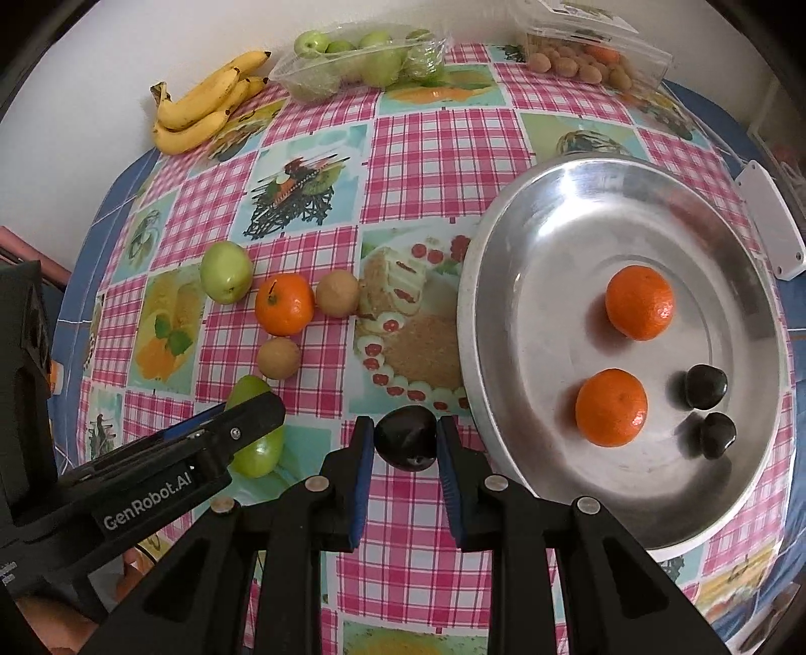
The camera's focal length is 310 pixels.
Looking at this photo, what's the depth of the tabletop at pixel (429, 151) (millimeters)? Estimated at 201mm.
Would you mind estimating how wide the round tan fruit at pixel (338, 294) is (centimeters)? Around 2.5cm across.
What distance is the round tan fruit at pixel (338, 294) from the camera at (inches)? Around 6.4in.
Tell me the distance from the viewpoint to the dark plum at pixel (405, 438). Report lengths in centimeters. It's 12.0cm away.
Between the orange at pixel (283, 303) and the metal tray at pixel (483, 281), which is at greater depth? The orange lies farther out.
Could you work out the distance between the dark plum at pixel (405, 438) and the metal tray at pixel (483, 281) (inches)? About 3.1in, straight-line.
